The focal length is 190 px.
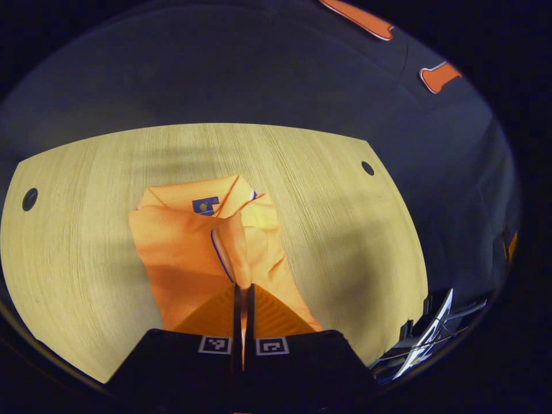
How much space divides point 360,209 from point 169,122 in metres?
0.490

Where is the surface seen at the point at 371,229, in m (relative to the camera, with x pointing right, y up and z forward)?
(0.231, -0.058, 0.398)

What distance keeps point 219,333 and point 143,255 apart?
7.58 inches

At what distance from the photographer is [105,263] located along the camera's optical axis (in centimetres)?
16.3

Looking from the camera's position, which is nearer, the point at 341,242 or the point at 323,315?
the point at 323,315

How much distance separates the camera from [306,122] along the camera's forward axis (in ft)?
1.487

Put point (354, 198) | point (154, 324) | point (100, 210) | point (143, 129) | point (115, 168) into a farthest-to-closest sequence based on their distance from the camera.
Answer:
point (354, 198) > point (143, 129) > point (115, 168) > point (100, 210) > point (154, 324)

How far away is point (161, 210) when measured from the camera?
0.753 ft

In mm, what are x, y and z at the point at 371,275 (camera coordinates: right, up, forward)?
(216, -164, 339)

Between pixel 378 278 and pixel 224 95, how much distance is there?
0.547 m

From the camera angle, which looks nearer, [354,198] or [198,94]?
[198,94]

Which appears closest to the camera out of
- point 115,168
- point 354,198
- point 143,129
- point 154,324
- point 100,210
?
point 154,324

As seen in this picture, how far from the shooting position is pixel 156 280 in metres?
0.186

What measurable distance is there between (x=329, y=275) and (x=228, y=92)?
43.5 centimetres

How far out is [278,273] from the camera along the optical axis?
0.261 meters

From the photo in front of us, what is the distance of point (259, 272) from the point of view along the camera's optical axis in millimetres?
245

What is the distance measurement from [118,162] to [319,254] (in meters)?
0.419

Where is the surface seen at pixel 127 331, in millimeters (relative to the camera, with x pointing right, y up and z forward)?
(-190, -197, 129)

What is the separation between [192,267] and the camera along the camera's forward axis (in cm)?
21.1

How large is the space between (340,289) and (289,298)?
0.110 meters

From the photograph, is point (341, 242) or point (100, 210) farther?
point (341, 242)

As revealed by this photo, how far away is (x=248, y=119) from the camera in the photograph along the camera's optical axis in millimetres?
391

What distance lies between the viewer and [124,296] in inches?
6.14
